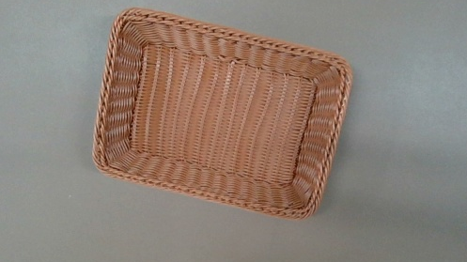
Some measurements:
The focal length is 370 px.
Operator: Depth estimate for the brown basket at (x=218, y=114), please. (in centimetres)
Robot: Looks like 57.5 centimetres.
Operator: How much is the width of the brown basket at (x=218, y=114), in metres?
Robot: The brown basket at (x=218, y=114): about 0.241 metres.
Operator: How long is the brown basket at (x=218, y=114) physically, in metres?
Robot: Approximately 0.341 metres.
